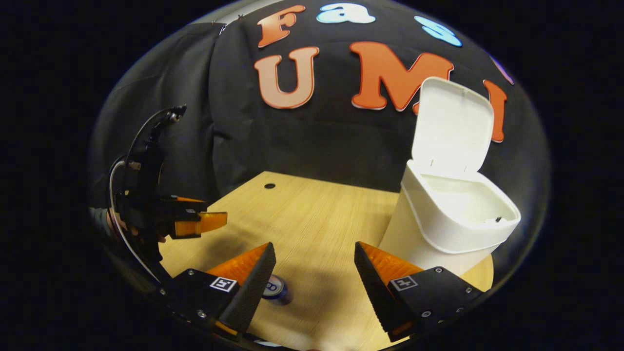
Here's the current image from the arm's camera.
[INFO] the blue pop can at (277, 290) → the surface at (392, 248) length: 8.6 inches
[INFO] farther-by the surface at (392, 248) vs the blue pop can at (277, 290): 2.8 inches
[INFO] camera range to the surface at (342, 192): 24.4 inches
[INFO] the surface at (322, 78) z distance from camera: 18.3 inches
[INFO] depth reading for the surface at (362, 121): 20.6 inches
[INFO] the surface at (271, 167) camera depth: 32.6 inches
